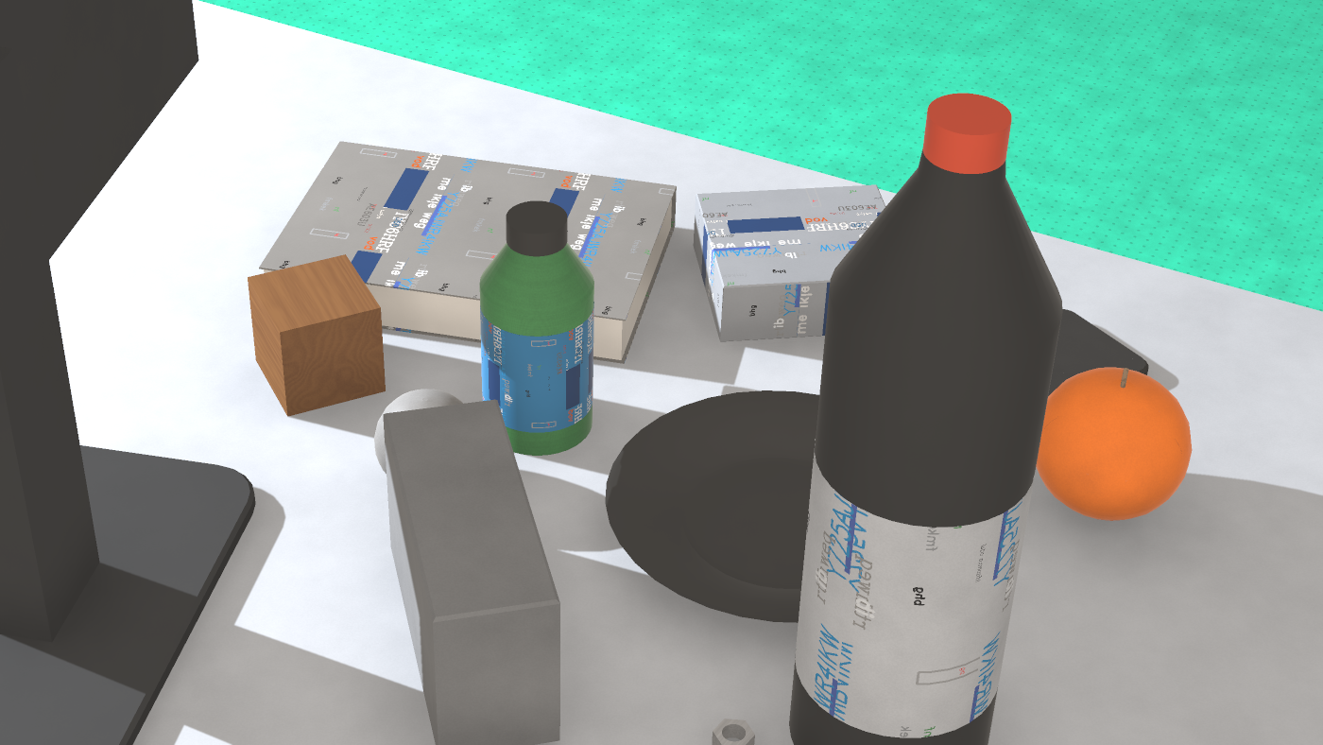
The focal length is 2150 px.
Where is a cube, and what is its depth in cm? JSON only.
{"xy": [317, 335], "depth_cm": 109.6}
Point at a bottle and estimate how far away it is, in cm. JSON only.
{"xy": [539, 333], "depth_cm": 105.2}
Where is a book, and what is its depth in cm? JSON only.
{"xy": [457, 227], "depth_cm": 121.3}
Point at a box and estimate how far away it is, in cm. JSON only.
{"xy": [777, 255], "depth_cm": 118.5}
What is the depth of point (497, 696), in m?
0.912
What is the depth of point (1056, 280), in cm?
124.1
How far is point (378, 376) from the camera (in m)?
1.129
